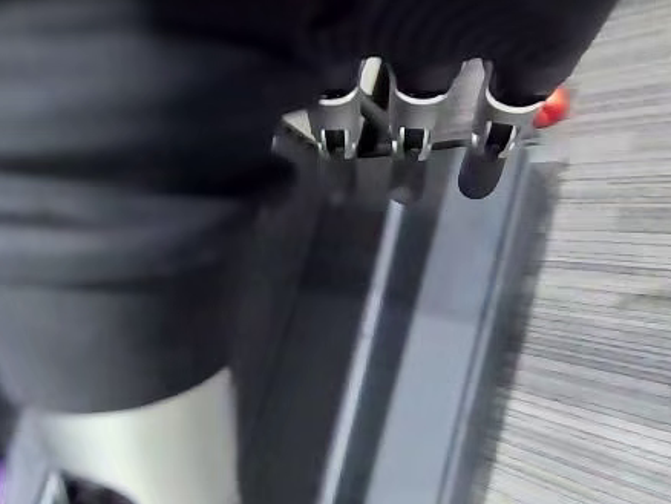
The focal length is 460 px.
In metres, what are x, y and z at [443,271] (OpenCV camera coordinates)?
(0.145, 0.027, 0.622)

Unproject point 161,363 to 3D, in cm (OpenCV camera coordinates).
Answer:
(-2.8, 1.8, 7.3)

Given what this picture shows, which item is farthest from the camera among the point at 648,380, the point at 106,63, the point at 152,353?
the point at 648,380

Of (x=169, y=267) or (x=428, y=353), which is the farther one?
(x=428, y=353)

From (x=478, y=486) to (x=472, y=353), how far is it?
230 mm

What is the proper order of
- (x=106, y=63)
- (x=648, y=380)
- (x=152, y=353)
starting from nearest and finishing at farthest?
(x=106, y=63) → (x=152, y=353) → (x=648, y=380)

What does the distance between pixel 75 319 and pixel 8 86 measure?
31mm

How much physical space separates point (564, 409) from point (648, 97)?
18.24 inches

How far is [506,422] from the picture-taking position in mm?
656

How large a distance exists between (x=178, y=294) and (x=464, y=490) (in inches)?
25.32

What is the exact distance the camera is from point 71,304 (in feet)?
0.21

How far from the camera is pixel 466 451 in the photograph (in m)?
0.58

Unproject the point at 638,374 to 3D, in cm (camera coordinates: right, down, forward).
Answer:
(38.2, 15.5, 57.8)

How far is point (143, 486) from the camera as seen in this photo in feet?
0.28

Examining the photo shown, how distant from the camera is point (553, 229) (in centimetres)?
70.6

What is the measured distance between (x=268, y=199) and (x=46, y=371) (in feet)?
0.14

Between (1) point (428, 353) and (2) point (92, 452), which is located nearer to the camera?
(2) point (92, 452)

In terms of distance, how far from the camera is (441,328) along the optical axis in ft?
1.95

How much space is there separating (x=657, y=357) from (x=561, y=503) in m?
0.22

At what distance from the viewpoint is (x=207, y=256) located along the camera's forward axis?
66 millimetres

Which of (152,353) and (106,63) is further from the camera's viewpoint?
(152,353)

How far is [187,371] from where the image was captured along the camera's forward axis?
77mm

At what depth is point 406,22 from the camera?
2.93 inches
